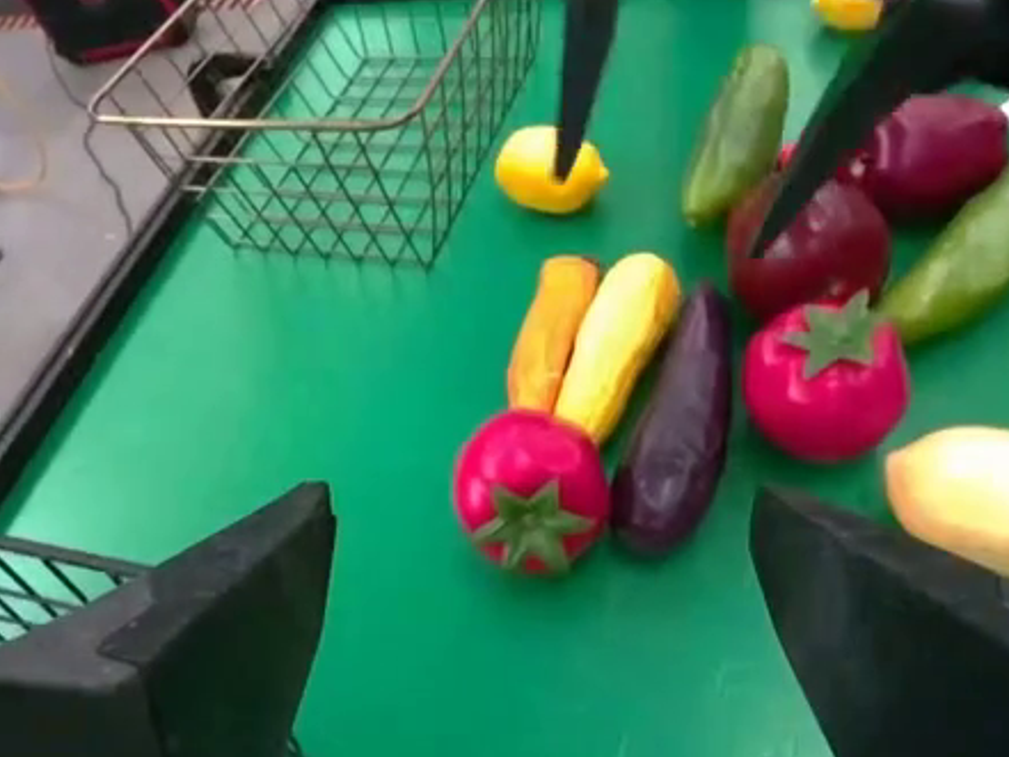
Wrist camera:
Prompt: The lemon @ (529, 149) is fixed in place. Closer to the camera or farther from it: which way does the red tomato @ (529, 483) have to go to reach it?
Response: Farther.

Prompt: From the camera's viewpoint, does the red tomato-like fruit @ (824, 369) sit closer or farther than the lemon @ (529, 149)?
Response: Closer.

Prompt: If we moved the red tomato-like fruit @ (824, 369) instead of the camera, which way sideways would it need to go to be horizontally centred in the photo?
Response: Left.

Prompt: If the robot picked up the red tomato-like fruit @ (824, 369), which horizontal direction would it need to carry it to reach the lemon @ (529, 149)?
Response: Left.

Prompt: Is the red tomato @ (529, 483) thinner than 0.04 meters in width? Return a boolean.
Response: False

Prompt: Keeping the red tomato-like fruit @ (824, 369) where it is, which way must the red tomato @ (529, 483) be moved to reach it, right or left?
Response: Right.

Prompt: Is the orange carrot @ (570, 273) found to the left or right of the red tomato-like fruit @ (824, 369) in this wrist-cam image?
Response: Left.

Prompt: From the red tomato @ (529, 483), which vertical direction in the image leads to the lemon @ (529, 149)? Say up or down.
Response: Up.

